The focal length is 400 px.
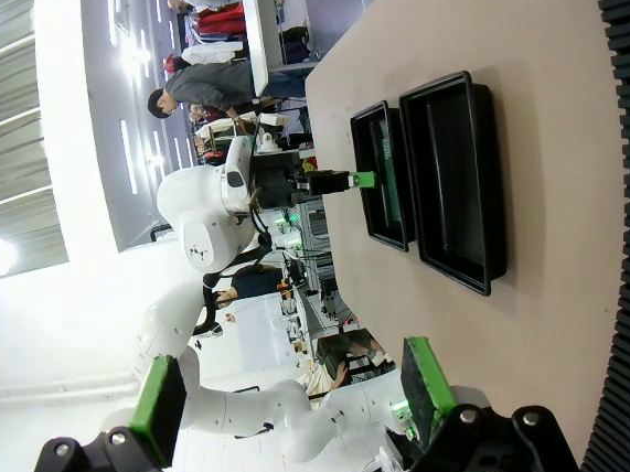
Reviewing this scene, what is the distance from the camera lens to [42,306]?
13.310ft

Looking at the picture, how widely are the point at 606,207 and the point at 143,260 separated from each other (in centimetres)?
457.4

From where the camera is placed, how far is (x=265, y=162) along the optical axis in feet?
1.966

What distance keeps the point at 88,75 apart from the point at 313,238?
334.7 cm

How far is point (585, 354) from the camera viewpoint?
0.787ft

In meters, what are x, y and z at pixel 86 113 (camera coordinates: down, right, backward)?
(-1.380, -2.506, -3.763)

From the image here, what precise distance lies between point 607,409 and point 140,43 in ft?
23.417

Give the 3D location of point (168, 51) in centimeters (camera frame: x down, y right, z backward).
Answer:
(-337.7, -264.4, -639.0)

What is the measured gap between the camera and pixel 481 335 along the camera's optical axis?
1.288 feet

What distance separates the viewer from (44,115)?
3.634 metres

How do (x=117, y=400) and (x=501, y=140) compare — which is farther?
(x=117, y=400)

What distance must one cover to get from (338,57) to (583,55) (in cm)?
53.6

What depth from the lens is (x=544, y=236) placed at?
0.275 m

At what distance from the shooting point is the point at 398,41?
43.9 centimetres

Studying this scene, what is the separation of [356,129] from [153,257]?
4.163 m

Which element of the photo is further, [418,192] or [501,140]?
[418,192]

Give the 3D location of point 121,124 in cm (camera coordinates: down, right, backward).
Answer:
(-151.0, -255.7, -474.8)

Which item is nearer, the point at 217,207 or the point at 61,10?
the point at 217,207

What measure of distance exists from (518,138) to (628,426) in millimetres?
227

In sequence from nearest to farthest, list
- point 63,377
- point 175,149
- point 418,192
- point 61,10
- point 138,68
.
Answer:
1. point 418,192
2. point 61,10
3. point 63,377
4. point 138,68
5. point 175,149

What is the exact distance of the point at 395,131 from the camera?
1.595 ft

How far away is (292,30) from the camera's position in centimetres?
392.6

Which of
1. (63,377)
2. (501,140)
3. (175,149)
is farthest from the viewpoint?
(175,149)
